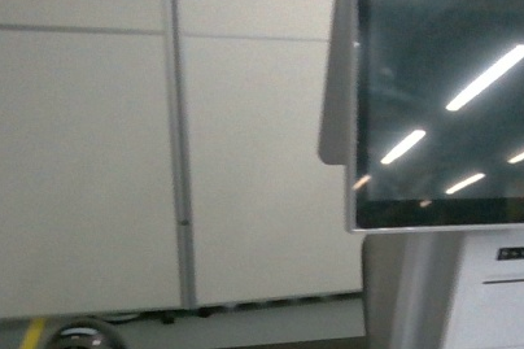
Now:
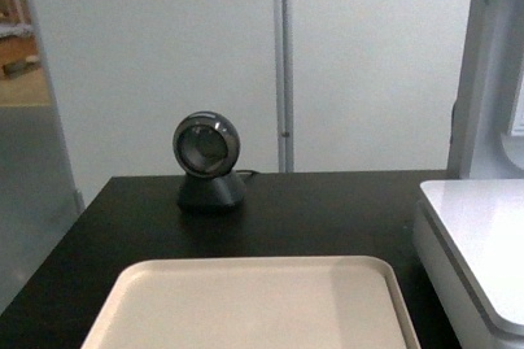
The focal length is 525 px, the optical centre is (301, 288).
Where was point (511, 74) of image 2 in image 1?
[438, 302]
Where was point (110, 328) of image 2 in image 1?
out of view
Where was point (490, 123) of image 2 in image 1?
[416, 341]
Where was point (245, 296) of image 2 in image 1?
out of view
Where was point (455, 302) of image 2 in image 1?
out of view
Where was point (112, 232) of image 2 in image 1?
out of view
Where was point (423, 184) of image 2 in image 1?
out of view
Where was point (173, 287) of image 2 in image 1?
out of view
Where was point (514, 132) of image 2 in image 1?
out of view
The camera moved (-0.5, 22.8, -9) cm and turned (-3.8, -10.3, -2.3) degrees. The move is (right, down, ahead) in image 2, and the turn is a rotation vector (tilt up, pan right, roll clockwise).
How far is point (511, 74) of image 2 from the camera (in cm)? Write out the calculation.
Match in image 1: (438, 302)
Lens distortion: small
Corrected for the turn = (438, 302) rotated by (3.8, 10.3, 2.3) degrees = (545, 275)
Shift in y = 275 - 74 = 201 px
Pixels from centre = 275 - 288 = -13 px
Depth = (focal length * move down - pixels from centre * move ahead) / shift = (525 * 22.8 - (-13) * (-9)) / 201 = (11970 - 117) / 201 = 11853 / 201 = 59.0 cm
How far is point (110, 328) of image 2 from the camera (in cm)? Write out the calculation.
Match in image 1: out of view, so can't triangulate
Depth ~ 50.5 cm
